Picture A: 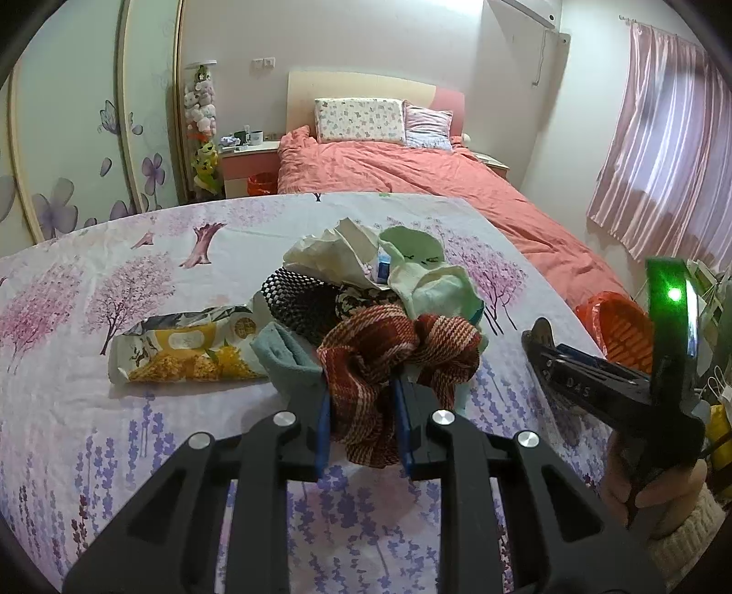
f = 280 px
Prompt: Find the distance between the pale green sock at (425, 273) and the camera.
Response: 0.211 meters

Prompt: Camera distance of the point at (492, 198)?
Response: 1.308 meters

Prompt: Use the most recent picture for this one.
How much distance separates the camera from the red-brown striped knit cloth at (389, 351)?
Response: 0.104 meters

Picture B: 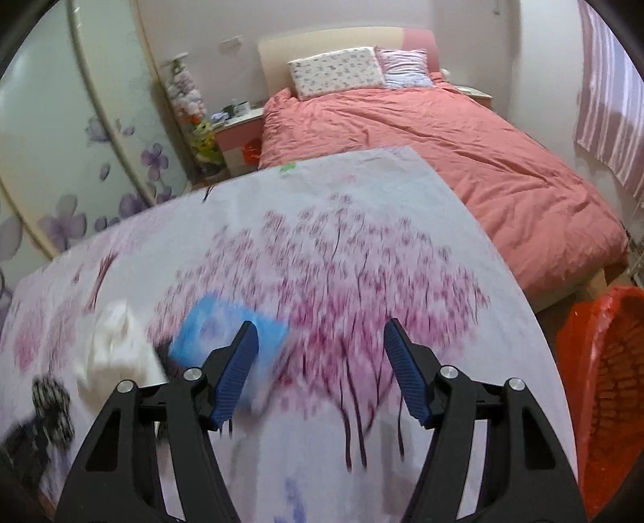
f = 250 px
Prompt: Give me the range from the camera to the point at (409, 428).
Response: 0.104 meters

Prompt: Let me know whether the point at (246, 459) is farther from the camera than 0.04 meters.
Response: yes

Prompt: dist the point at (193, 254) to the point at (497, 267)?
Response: 0.266 meters

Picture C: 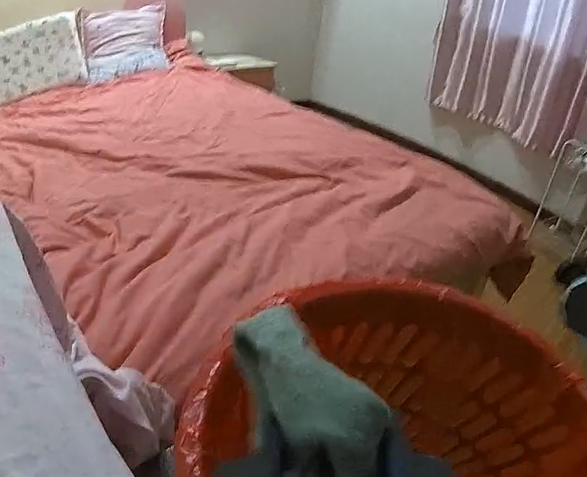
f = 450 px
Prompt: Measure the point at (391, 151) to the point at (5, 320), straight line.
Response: 1.179 meters

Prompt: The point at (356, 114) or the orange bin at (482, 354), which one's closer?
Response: the orange bin at (482, 354)

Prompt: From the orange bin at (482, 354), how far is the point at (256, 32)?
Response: 2.747 meters

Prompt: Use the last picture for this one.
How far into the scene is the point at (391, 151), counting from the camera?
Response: 1.279 meters

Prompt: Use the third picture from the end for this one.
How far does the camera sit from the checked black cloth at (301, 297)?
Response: 0.232 meters

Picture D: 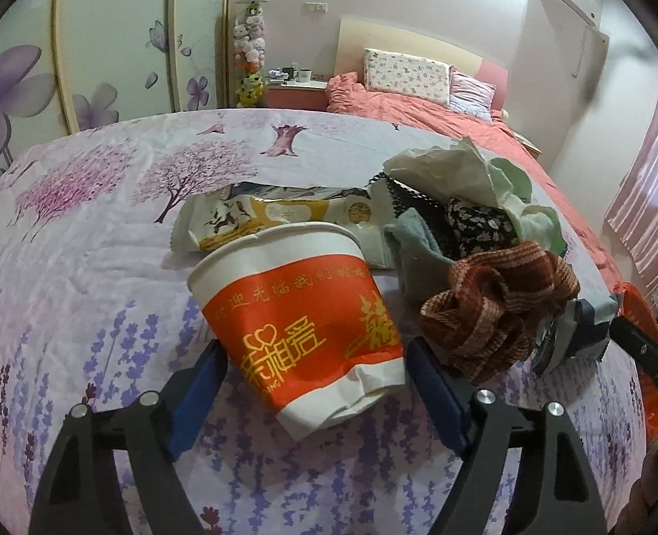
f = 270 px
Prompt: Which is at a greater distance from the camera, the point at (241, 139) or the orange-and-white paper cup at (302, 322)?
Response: the point at (241, 139)

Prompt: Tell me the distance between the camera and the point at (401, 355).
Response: 0.102 meters

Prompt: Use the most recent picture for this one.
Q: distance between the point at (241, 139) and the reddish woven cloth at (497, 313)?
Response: 0.306 meters

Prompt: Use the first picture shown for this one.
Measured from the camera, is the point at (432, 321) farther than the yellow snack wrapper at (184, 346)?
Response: no

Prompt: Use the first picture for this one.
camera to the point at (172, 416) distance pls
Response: 0.148 meters

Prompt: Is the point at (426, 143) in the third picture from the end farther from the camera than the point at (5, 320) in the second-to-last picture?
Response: yes

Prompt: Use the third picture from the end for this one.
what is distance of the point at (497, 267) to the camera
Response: 0.155 meters

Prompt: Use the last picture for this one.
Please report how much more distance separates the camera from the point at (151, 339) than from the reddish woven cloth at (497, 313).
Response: 0.034 meters

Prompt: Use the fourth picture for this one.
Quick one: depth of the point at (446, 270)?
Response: 0.124 meters

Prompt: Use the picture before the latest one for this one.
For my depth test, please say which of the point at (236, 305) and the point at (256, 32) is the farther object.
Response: the point at (256, 32)

